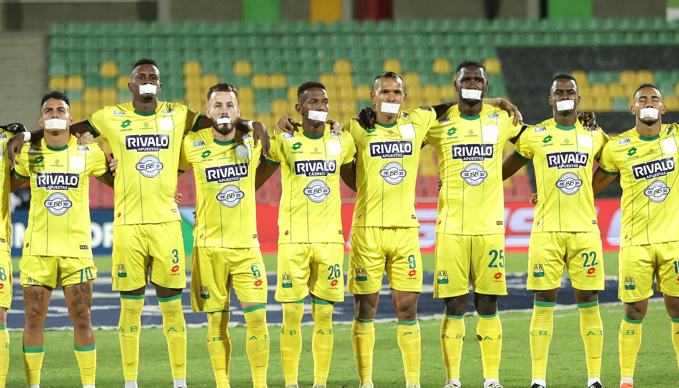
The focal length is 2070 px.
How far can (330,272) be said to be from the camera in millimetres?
13173

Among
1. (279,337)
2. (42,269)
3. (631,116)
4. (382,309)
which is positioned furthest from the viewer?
(631,116)

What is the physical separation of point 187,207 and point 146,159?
66.1 feet

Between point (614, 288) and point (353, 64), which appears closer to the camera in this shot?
point (614, 288)

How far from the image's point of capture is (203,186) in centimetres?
1348

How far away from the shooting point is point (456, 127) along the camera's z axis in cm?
1376

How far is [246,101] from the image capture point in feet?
146

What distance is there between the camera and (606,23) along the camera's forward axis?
48.7m

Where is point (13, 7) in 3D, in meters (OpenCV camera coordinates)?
(-7.70, -4.40, 48.71)

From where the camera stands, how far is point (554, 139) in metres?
13.8

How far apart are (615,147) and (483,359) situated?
5.52 ft

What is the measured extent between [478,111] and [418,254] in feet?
3.56

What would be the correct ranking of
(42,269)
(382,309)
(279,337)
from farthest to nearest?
(382,309) > (279,337) > (42,269)

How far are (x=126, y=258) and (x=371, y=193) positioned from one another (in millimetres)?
1640

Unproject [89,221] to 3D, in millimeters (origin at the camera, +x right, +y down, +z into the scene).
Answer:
(-1630, 177, 13441)

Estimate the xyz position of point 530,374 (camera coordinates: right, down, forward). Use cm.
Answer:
(144, 136, 1558)

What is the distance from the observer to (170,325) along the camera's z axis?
1342 cm

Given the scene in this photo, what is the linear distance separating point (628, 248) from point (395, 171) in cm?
169

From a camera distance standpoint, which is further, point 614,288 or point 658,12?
point 658,12

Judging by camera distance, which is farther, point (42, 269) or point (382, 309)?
point (382, 309)

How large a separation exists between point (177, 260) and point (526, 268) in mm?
18231

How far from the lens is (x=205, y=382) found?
15094mm

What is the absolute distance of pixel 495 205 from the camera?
1365cm
